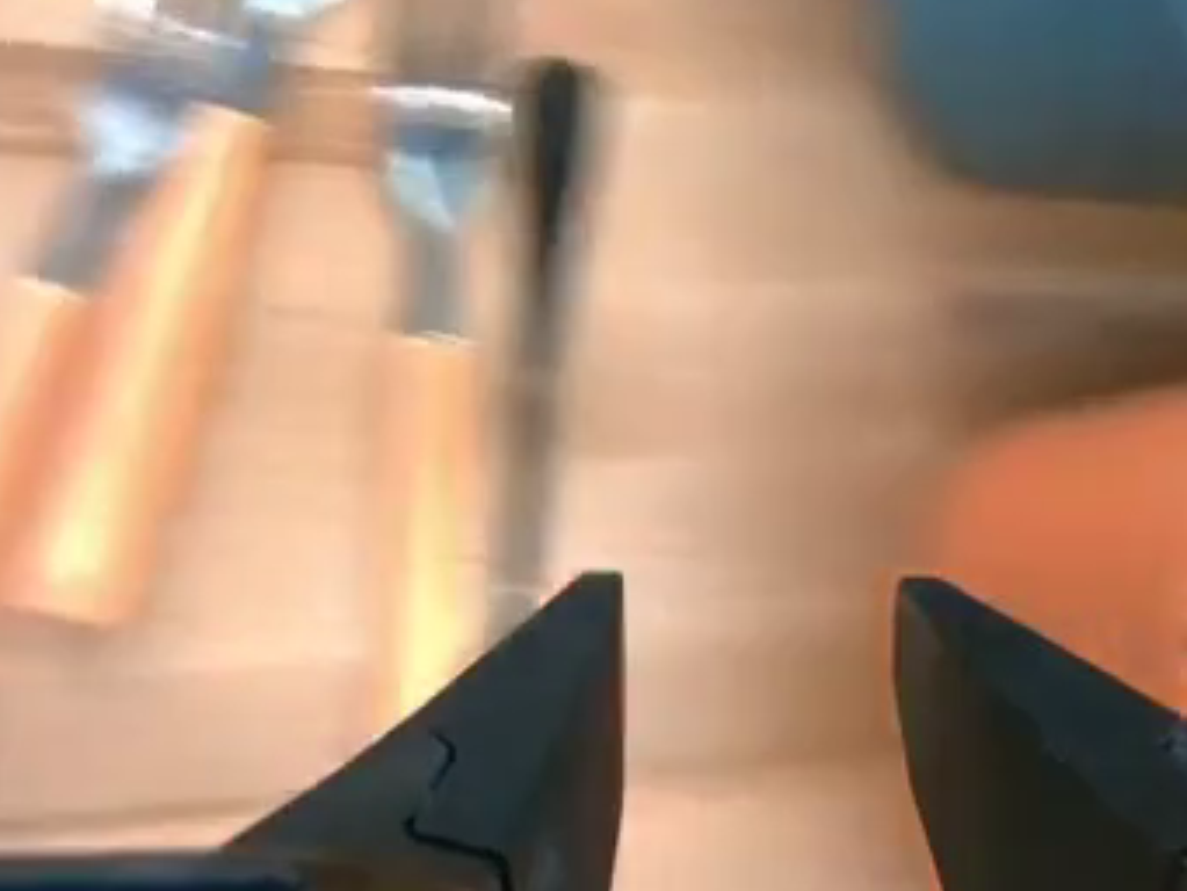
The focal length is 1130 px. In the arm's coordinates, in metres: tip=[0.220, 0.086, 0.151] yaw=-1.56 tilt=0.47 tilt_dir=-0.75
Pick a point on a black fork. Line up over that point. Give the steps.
Black fork: at (548, 241)
Where the gripper would land: (481, 501)
Error right in the image: about 0.016 m
Error up in the image: about 0.059 m
Image right, in the arm's axes = (cos(yaw), sin(yaw)) = (cos(-1.56), sin(-1.56)) = (0.011, -1.000)
Image up, in the arm's axes = (-sin(yaw), cos(yaw)) = (1.000, 0.011)
Move = error right * image right + error up * image up = 0.016 * (0.011, -1.000) + 0.059 * (1.000, 0.011) = (0.059, -0.015) m
Target = tip + move = (0.220, 0.086) + (0.059, -0.015) = (0.279, 0.071) m
Length of the move = sqrt(0.059^2 + (-0.015)^2) = 0.061 m
Lined up before the move (within 0.02 m)? 0.061 >= 0.02, so no
